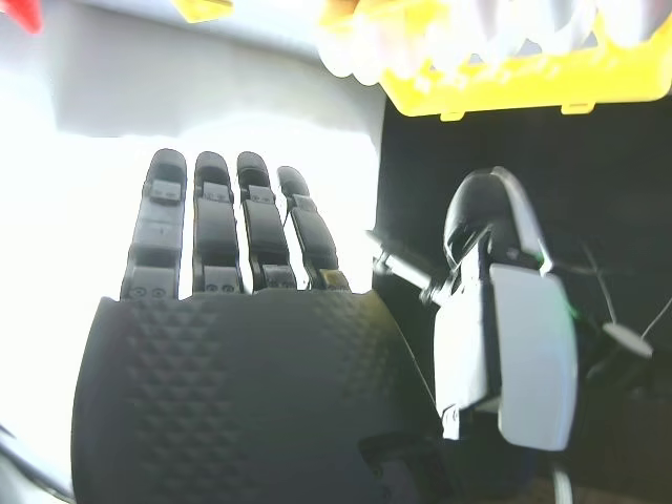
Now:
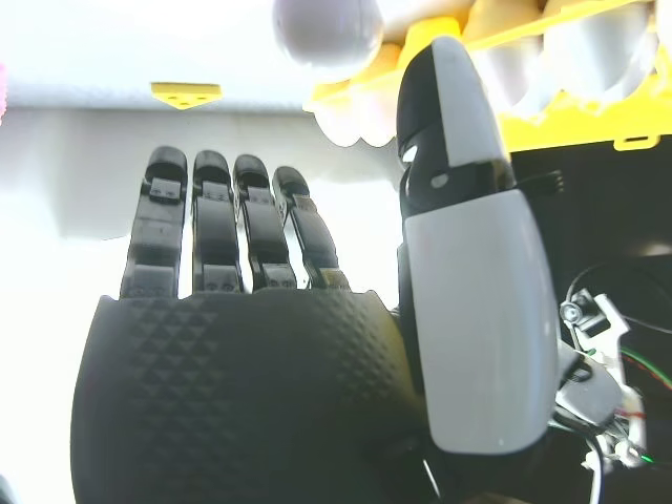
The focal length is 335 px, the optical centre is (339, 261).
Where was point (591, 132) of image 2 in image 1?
[544, 96]
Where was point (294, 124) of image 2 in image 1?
[289, 65]
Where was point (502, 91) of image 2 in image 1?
[479, 30]
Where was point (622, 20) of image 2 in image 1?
out of view
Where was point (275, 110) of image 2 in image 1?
[273, 47]
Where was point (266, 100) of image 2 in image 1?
[268, 32]
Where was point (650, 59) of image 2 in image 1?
[590, 19]
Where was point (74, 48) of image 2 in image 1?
out of view
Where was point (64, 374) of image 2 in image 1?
[50, 264]
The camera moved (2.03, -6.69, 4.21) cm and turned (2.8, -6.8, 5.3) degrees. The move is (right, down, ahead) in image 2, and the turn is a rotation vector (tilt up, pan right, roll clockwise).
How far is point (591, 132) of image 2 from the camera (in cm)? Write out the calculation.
Match in image 1: (544, 96)
Lens distortion: too large to triangulate
Depth ≈ 27.1 cm
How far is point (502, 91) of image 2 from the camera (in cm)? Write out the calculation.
Match in image 1: (479, 30)
Lens distortion: too large to triangulate
Depth ≈ 17.8 cm
